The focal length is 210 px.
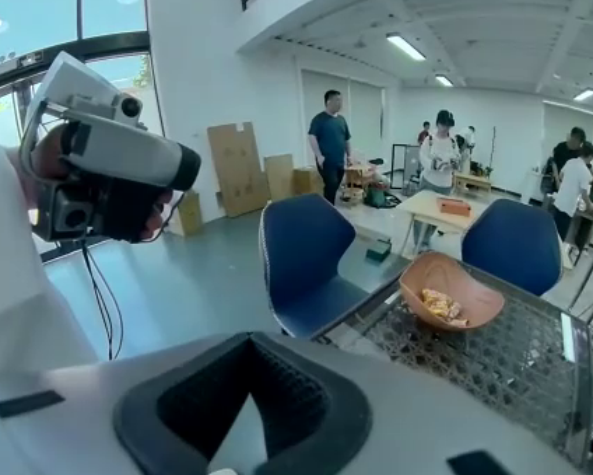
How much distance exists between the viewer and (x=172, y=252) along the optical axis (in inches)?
84.86

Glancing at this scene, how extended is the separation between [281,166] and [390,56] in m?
3.452

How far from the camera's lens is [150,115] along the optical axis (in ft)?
7.389

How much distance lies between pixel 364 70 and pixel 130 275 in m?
6.118

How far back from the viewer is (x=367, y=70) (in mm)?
4375

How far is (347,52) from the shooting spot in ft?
11.593

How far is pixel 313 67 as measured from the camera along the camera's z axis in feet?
11.324

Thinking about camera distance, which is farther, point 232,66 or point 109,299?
point 232,66

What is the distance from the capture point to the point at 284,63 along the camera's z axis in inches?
119.63

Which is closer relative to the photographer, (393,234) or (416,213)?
(416,213)

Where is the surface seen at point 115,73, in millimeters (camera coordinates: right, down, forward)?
(-2323, -2262, 1744)

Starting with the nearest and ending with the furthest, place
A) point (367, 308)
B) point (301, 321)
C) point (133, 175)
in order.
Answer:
point (133, 175), point (367, 308), point (301, 321)

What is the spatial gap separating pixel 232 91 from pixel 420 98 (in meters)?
5.340

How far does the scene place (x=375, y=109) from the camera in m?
5.180

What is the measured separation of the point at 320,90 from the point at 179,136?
116.74 inches

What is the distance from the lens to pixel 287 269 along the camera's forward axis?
75.6cm

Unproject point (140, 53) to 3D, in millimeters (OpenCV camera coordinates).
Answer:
(-1987, -2544, 1810)

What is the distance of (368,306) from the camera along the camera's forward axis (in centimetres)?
53.0

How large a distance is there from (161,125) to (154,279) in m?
2.159

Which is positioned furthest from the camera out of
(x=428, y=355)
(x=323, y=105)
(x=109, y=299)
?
(x=323, y=105)

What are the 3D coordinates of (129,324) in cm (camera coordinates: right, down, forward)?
(-125.5, 68.9, 124.2)

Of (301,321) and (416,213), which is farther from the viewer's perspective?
(416,213)

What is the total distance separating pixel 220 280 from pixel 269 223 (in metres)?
1.281
